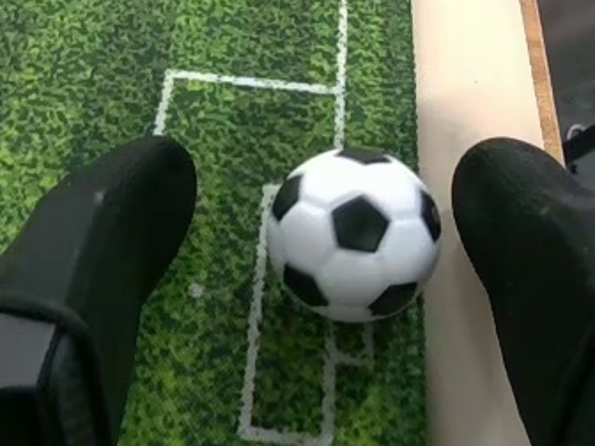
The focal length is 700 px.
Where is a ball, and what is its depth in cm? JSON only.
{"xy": [356, 232], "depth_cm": 9.4}
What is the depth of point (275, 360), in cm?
9.7
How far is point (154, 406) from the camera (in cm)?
9.4
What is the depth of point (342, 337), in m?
0.098
